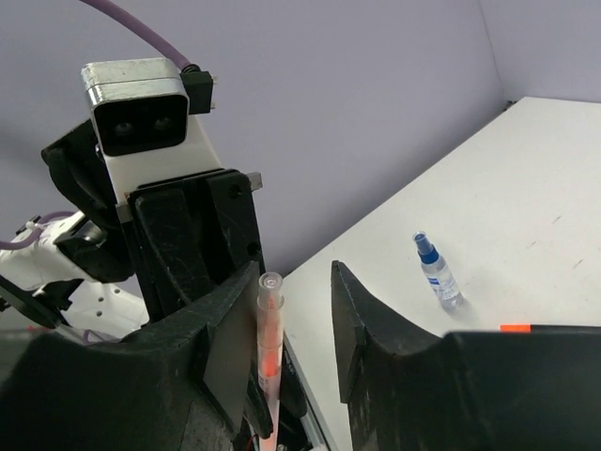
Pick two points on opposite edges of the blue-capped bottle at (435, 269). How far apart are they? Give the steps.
Actual span ≈ 3.0 cm
Edges: (425, 275), (446, 265)
Apparent span = √((446 − 425)² + (275 − 265)²) = 23 px
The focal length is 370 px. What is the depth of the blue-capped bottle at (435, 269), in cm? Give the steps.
Depth = focal length × actual span / apparent span = 370 × 3.0 / 23 = 48.3 cm
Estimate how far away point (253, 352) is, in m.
0.135
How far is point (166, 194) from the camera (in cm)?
17.8
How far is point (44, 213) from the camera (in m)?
0.608
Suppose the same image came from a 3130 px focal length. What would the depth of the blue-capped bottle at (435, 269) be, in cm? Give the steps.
Depth = focal length × actual span / apparent span = 3130 × 3.0 / 23 = 408.3 cm
